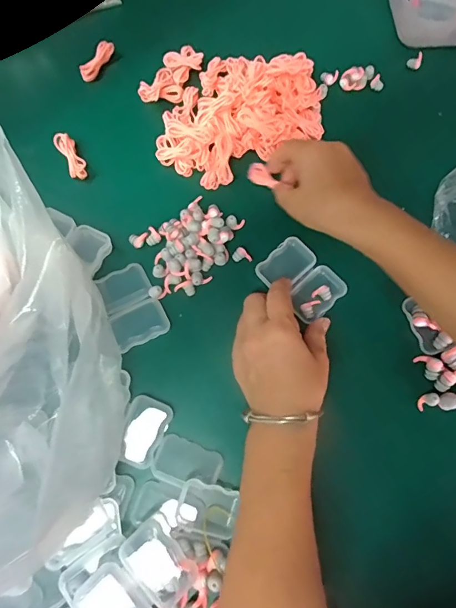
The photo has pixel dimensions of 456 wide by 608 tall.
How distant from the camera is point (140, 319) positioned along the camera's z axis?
0.477 metres

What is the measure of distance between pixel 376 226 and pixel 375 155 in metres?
0.209

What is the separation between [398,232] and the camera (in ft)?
1.066

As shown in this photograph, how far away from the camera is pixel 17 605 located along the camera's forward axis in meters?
0.315

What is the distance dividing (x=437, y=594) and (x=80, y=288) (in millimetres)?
422

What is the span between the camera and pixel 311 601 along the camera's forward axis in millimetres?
249

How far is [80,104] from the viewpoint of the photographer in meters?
0.464

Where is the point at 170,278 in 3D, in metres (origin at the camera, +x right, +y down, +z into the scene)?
(-0.053, -0.024, 0.399)

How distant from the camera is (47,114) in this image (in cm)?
46.0

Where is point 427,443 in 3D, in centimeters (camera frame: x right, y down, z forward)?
(19.4, 13.6, 41.7)

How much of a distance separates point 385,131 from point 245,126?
175 millimetres

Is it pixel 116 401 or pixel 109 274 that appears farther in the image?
pixel 109 274

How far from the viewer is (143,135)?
45.5cm

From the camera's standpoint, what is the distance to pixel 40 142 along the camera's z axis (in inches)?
17.48

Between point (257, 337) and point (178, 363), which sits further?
point (178, 363)

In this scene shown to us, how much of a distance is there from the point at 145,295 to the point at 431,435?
0.307 meters

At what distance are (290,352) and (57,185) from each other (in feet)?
0.929

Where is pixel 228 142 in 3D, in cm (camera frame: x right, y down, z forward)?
(0.1, -16.1, 42.7)

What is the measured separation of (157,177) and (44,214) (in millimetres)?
150

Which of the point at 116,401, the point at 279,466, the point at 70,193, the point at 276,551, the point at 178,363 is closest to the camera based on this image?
the point at 276,551

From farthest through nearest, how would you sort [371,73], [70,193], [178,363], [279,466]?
1. [371,73]
2. [70,193]
3. [178,363]
4. [279,466]

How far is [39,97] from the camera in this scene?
0.469 meters

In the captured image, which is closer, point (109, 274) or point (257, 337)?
point (257, 337)
